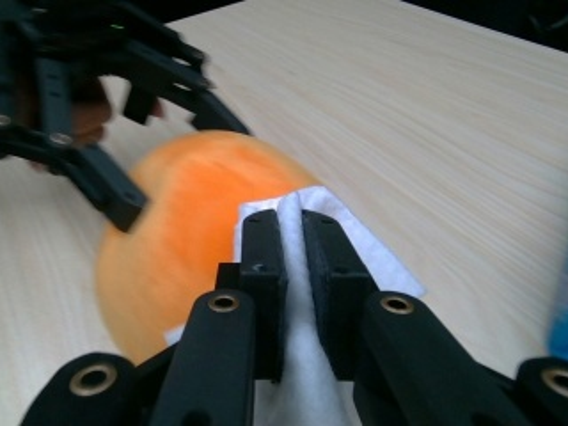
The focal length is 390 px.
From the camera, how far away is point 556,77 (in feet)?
1.347

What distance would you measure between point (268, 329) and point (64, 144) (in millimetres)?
121

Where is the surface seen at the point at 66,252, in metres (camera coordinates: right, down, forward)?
(-0.146, 0.027, 0.246)

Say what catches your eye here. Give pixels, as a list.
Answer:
- white wipe (355, 235)

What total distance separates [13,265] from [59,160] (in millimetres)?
135

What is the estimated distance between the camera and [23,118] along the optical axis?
15.4 cm

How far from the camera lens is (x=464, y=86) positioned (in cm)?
39.9

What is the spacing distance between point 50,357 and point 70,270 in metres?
0.058

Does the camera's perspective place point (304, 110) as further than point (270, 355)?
Yes

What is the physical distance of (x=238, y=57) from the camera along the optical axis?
0.447 meters

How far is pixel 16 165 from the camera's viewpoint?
12.08 inches

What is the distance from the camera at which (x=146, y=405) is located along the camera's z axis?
60 mm

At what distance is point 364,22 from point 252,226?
0.506m

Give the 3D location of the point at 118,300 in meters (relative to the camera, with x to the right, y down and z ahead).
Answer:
(-0.062, 0.033, 0.139)

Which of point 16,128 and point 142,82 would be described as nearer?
point 16,128

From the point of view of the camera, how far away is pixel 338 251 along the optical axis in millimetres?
84

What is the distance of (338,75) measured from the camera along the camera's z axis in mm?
416
